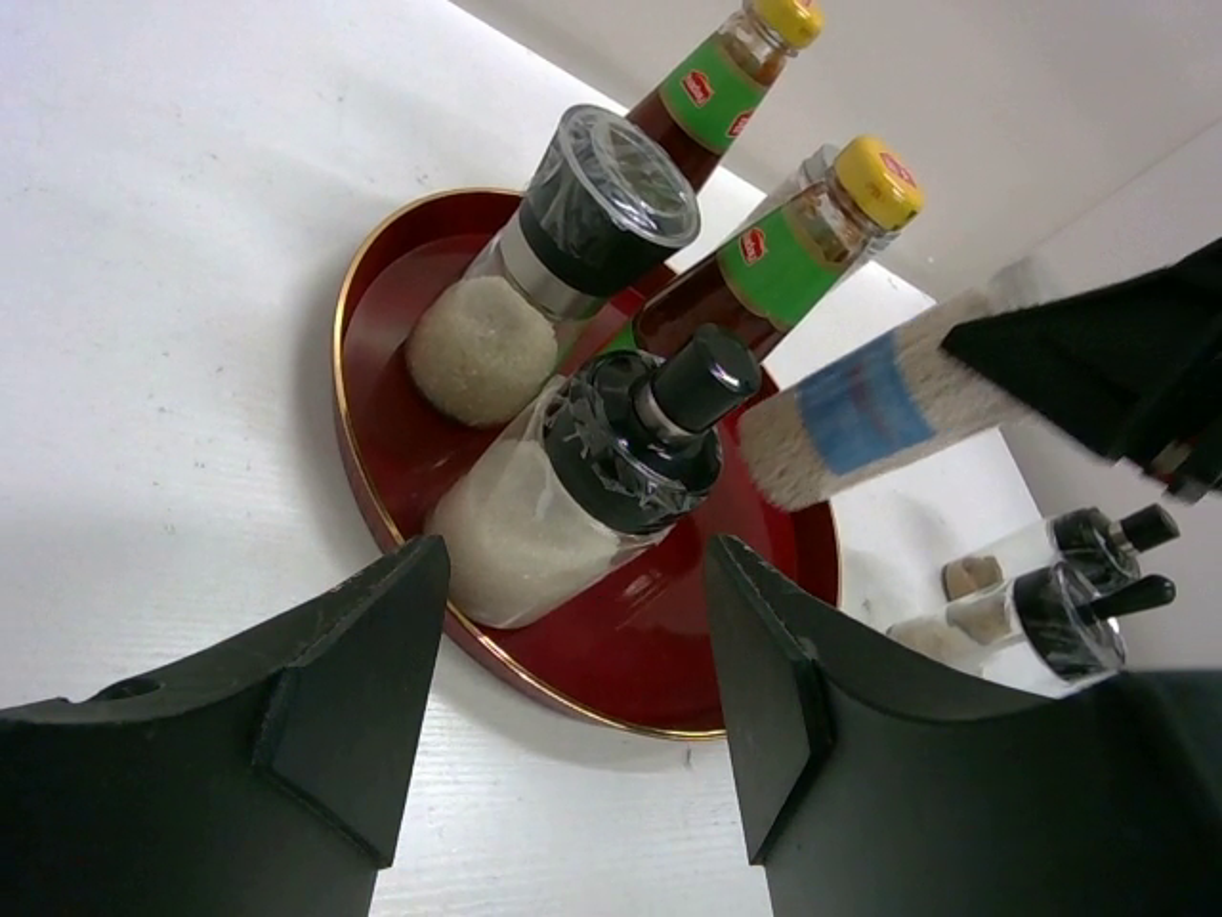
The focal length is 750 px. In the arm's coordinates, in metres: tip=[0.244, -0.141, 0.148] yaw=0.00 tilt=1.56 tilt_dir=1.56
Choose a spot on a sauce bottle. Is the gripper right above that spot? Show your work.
Sauce bottle: pixel (701, 106)
Spot straight below the gripper: (320, 741)
Error right in the image ≈ 0.051 m
Error up in the image ≈ 0.235 m
Image right, in the arm's axes = (cos(yaw), sin(yaw)) = (cos(0.00), sin(0.00)) = (1.000, 0.000)
Image up, in the arm's axes = (-sin(yaw), cos(yaw)) = (0.000, 1.000)
Move = error right × image right + error up × image up = 0.051 × (1.000, 0.000) + 0.235 × (0.000, 1.000) = (0.051, 0.235) m
New position = tip + move = (0.244, -0.141) + (0.051, 0.235) = (0.295, 0.094) m
Distance to move = √(0.051² + 0.235²) = 0.240 m
Lined up (within 0.02 m)? 0.240 ≥ 0.02, so no
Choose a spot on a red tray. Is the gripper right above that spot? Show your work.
Red tray: pixel (621, 658)
Spot straight below the gripper: (320, 741)
Error right in the image ≈ 0.117 m
Error up in the image ≈ 0.058 m
Image right, in the arm's axes = (cos(yaw), sin(yaw)) = (cos(0.00), sin(0.00)) = (1.000, 0.000)
Image up, in the arm's axes = (-sin(yaw), cos(yaw)) = (0.000, 1.000)
Move = error right × image right + error up × image up = 0.117 × (1.000, 0.000) + 0.058 × (0.000, 1.000) = (0.117, 0.058) m
New position = tip + move = (0.244, -0.141) + (0.117, 0.058) = (0.361, -0.083) m
Distance to move = √(0.117² + 0.058²) = 0.131 m
Lined up (within 0.02 m)? 0.131 ≥ 0.02, so no
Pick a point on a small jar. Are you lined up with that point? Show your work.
Small jar: pixel (608, 209)
Spot straight below the gripper: (320, 741)
Error right in the image ≈ 0.011 m
Error up in the image ≈ 0.136 m
Image right, in the arm's axes = (cos(yaw), sin(yaw)) = (cos(0.00), sin(0.00)) = (1.000, 0.000)
Image up, in the arm's axes = (-sin(yaw), cos(yaw)) = (0.000, 1.000)
Move = error right × image right + error up × image up = 0.011 × (1.000, 0.000) + 0.136 × (0.000, 1.000) = (0.011, 0.136) m
New position = tip + move = (0.244, -0.141) + (0.011, 0.136) = (0.255, -0.005) m
Distance to move = √(0.011² + 0.136²) = 0.136 m
Lined up (within 0.02 m)? 0.136 ≥ 0.02, so no
